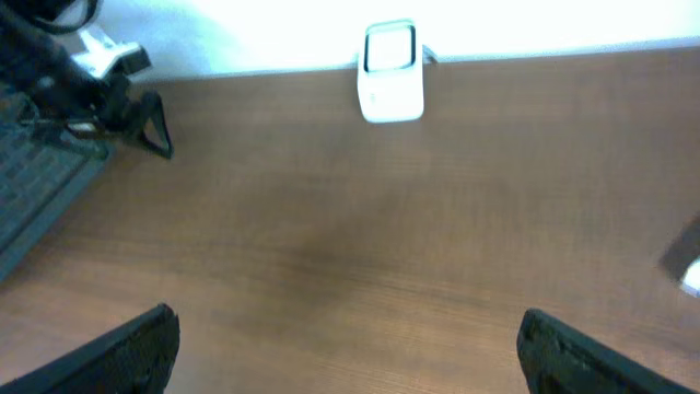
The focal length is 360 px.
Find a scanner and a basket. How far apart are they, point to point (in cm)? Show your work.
Scanner: at (391, 71), depth ≈ 49.0 cm
Basket: at (26, 203), depth ≈ 53.5 cm
Difference across the image ≈ 57.8 cm
Depth difference = 53.5 − 49.0 = 4.5 cm
Straight-line distance = √(difference across the image² + depth difference²) = √(57.8² + 4.5²) = 58.0 cm
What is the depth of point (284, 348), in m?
0.359
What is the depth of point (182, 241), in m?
0.481
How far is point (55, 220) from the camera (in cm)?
57.6
